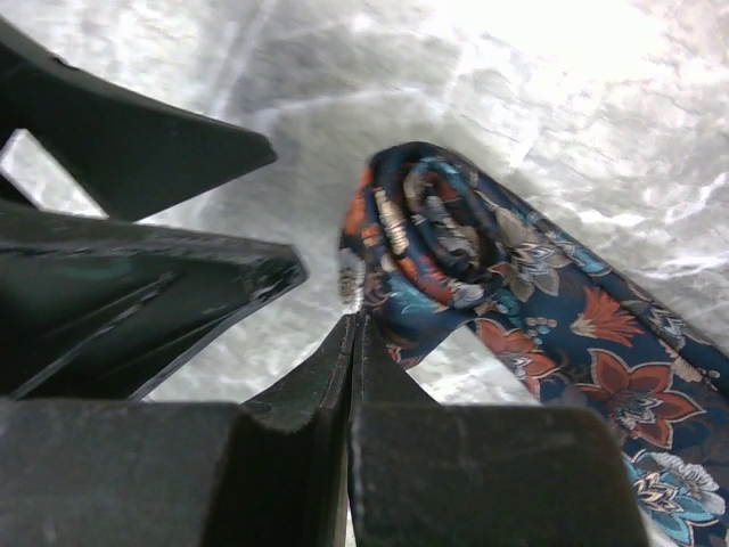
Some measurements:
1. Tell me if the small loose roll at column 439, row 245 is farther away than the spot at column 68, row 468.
yes
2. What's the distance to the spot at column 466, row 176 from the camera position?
6.3 inches
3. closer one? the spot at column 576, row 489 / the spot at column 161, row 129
the spot at column 576, row 489
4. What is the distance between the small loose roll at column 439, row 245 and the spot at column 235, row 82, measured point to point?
5.7 inches
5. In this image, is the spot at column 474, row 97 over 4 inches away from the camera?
yes
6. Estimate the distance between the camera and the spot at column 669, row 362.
5.6 inches
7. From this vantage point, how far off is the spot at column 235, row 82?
8.5 inches
